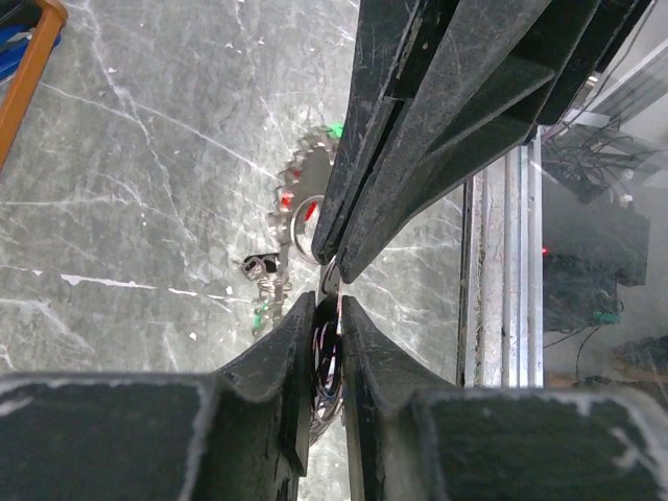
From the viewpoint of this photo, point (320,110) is 0.51 m away.
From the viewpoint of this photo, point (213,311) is 0.43 m away.
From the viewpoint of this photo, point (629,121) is 1.00 m away.
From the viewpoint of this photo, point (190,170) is 0.47 m away.
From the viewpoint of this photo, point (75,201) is 0.45 m away.
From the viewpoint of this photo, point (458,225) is 0.49 m away.
